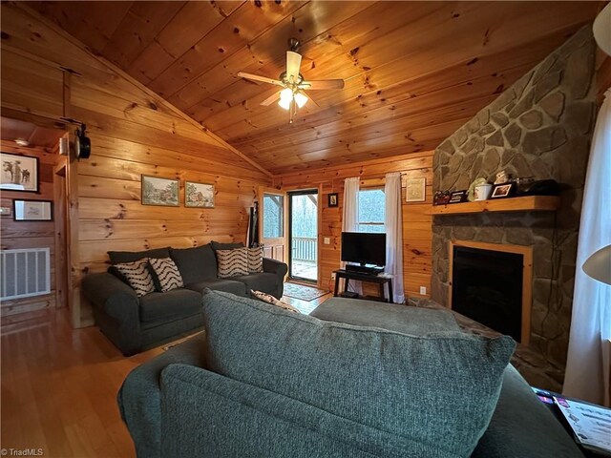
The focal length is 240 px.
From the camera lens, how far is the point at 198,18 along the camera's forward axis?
2.28 meters

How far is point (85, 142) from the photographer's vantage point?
2789mm

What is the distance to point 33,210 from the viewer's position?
3406 millimetres

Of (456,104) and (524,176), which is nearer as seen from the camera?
(524,176)

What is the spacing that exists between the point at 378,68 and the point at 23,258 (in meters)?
5.00

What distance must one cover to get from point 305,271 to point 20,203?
494 centimetres

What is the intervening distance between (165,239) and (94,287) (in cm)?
125

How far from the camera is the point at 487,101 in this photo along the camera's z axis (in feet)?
8.46

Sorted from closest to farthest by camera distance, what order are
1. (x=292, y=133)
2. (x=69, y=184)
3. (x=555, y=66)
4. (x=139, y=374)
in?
(x=139, y=374) → (x=555, y=66) → (x=69, y=184) → (x=292, y=133)

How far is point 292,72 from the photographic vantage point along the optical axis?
207 centimetres

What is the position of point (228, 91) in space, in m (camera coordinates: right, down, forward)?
(-0.98, -1.76, 3.11)

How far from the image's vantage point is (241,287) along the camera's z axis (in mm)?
3219

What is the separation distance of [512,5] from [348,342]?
2627 mm

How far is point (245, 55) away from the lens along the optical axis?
2.55 meters

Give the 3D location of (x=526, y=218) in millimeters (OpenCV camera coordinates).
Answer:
(1938, -88, 2145)

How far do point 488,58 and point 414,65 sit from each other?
594mm

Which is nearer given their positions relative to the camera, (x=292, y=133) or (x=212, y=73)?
(x=212, y=73)

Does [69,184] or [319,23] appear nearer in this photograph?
[319,23]

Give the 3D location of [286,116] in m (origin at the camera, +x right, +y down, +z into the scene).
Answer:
(-0.26, -1.58, 3.44)

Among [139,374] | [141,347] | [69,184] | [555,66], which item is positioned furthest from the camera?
[69,184]

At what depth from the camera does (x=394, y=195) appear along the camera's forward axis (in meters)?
3.79

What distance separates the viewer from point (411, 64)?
2.33 meters

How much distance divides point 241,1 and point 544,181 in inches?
113
